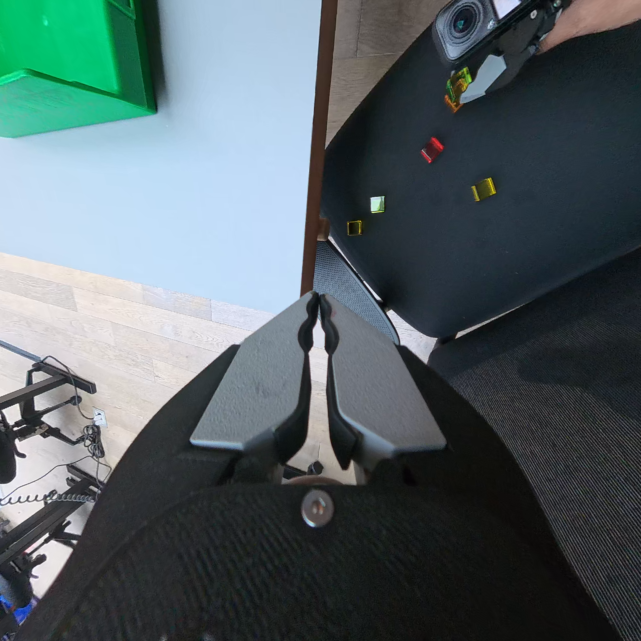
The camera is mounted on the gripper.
real distance the point at (376,513) to the point at (447,377) ... 43 cm
distance from camera to the point at (340,164) ... 50 cm
estimated depth of the point at (516,307) ... 51 cm
depth reading for the point at (622,383) ... 26 cm
